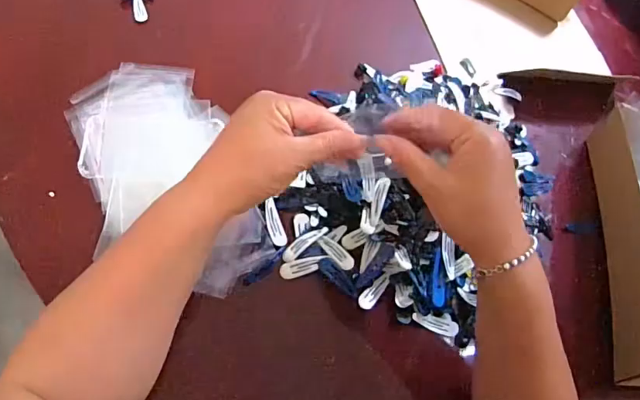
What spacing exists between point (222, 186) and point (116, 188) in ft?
0.453

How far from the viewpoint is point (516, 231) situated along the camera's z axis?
0.995 feet

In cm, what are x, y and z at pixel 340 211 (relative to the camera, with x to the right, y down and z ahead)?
(1.8, 1.0, 42.3)

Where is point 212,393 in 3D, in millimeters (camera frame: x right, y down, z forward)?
(-94, 179, 403)

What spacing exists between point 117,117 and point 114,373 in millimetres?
251

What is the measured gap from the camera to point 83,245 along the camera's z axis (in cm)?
36.4

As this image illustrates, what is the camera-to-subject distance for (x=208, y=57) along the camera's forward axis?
1.602 feet

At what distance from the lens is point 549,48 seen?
0.636 metres

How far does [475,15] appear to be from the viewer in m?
0.626

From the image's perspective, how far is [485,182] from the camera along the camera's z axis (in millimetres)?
298

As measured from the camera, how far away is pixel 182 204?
0.306 m

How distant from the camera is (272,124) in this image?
1.067ft

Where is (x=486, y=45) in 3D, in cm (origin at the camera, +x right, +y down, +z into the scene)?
(23.3, -20.5, 59.9)

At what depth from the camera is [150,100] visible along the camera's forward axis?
17.48 inches
